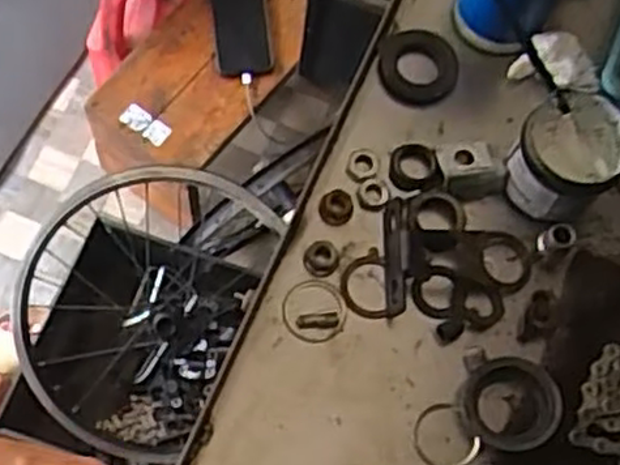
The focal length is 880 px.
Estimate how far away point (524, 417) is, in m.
0.432
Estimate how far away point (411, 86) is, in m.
0.507
